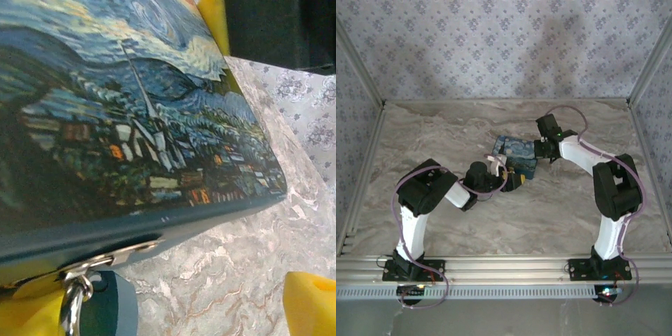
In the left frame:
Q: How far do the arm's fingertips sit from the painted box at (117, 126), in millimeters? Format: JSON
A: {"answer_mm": 60}
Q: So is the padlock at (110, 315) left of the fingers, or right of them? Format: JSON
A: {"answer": "left"}
